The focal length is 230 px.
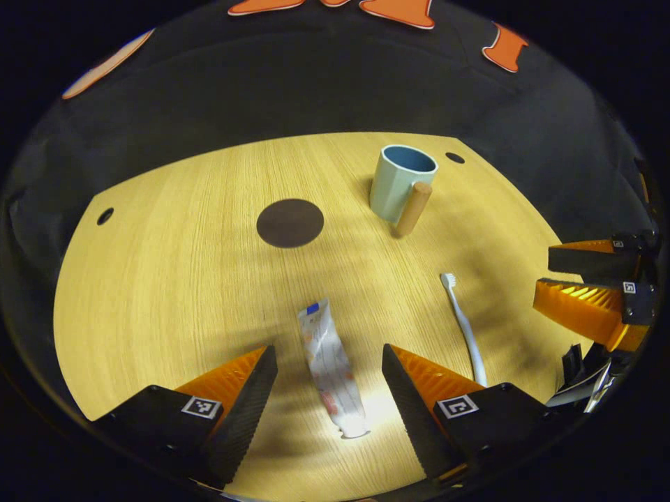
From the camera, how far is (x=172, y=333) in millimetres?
185

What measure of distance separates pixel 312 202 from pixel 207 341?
0.24 m

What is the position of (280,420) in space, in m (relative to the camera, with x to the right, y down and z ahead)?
(-0.051, 0.185, 0.150)

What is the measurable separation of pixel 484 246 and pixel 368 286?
209 millimetres

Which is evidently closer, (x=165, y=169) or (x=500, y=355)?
(x=500, y=355)

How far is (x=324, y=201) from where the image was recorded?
310mm

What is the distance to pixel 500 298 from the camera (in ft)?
0.80

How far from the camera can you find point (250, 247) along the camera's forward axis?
25.8cm

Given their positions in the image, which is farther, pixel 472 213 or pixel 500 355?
pixel 472 213

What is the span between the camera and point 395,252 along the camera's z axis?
0.889ft

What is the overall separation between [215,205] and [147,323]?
0.21m

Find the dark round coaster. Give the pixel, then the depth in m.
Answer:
[291, 222], 0.282 m

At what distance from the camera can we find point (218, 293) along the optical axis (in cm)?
22.1

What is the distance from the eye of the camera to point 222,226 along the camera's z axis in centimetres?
27.2

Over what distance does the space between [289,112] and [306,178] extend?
7.11 inches

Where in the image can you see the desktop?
[174,279]

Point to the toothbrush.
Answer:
[463, 325]

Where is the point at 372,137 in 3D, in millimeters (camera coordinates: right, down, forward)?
(85, -291, 438)

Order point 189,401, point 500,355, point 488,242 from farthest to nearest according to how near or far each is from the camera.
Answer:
1. point 488,242
2. point 500,355
3. point 189,401

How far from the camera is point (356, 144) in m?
0.41

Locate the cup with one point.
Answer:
(399,180)
